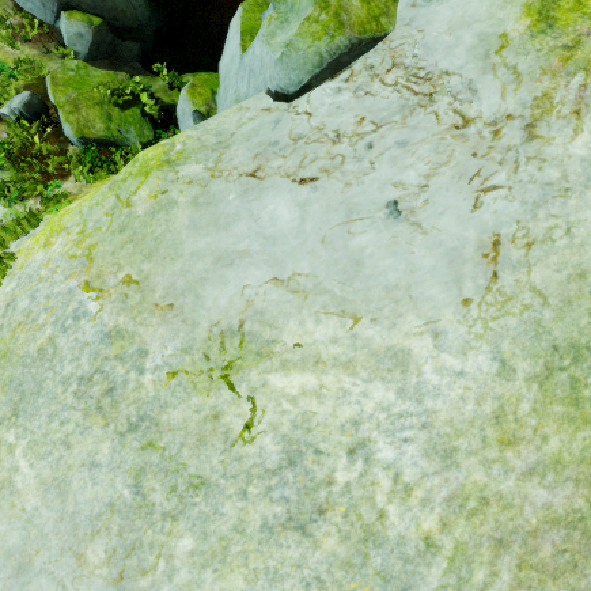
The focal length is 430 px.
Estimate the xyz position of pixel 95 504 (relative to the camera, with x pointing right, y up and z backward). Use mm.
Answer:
(-2624, -2740, -6246)

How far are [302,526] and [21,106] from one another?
11096mm

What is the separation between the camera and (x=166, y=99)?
12569mm

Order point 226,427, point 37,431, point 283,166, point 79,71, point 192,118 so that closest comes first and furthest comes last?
point 226,427 < point 283,166 < point 37,431 < point 192,118 < point 79,71

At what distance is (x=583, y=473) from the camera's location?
5.10m

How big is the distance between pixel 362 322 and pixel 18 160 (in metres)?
10.0

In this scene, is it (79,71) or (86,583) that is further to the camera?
(79,71)

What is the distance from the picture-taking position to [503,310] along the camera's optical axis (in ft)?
16.9

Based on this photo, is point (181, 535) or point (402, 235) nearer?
point (402, 235)

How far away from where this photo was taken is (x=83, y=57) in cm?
1222

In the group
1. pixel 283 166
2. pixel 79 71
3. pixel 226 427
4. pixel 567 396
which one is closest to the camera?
pixel 567 396

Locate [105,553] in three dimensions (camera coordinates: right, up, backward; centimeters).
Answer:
(-244, -331, -615)

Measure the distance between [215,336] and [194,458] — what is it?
157 centimetres

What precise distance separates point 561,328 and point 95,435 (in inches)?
246

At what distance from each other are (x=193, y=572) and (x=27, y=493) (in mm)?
2665

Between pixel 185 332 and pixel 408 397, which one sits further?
pixel 185 332

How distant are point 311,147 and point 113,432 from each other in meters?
4.85

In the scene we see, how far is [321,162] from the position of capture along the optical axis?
6.20 metres

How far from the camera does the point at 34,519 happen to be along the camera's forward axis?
650 cm

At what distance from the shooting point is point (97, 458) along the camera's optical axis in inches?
248

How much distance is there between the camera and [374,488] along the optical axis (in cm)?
542

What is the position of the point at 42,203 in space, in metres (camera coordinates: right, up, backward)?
(-5.76, 2.17, -10.22)

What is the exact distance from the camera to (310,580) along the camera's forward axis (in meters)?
5.53
